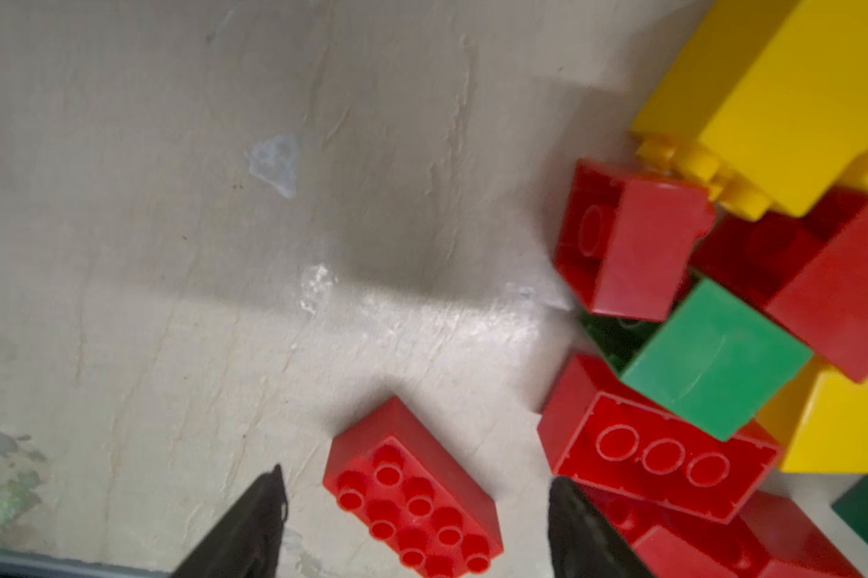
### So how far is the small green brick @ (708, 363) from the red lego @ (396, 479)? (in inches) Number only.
3.8

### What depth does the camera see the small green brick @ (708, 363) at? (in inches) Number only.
4.2

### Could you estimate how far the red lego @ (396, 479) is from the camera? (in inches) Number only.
5.3

